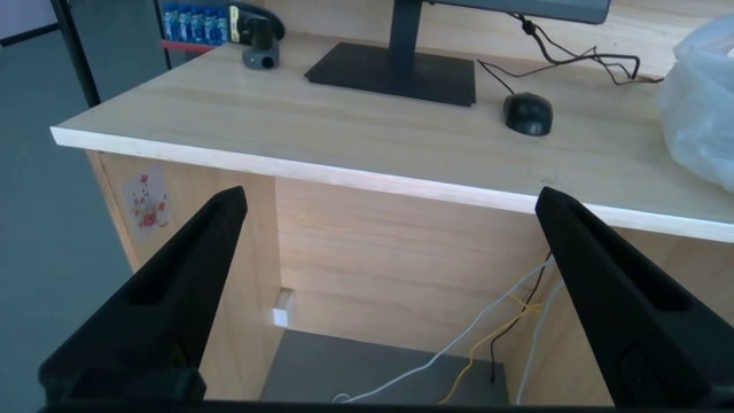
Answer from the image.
> From the gripper camera's point of view, where exactly is the black mouse? Please answer with x, y, z in cm using the axes x forward, y left, z up.
(42.5, -18.5, 11.8)
